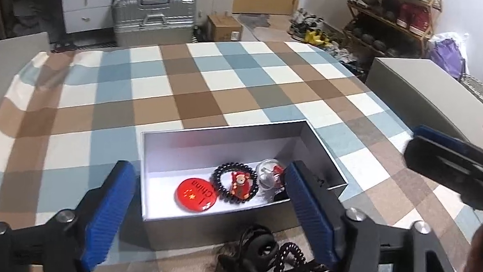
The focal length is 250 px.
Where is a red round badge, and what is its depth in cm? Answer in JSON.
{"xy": [195, 193], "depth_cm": 24.7}
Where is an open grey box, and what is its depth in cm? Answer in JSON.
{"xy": [234, 145], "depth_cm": 26.8}
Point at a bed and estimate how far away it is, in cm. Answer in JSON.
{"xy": [251, 83], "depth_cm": 44.8}
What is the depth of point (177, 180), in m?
0.265
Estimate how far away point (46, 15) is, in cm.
146.3
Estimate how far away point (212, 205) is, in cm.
24.0
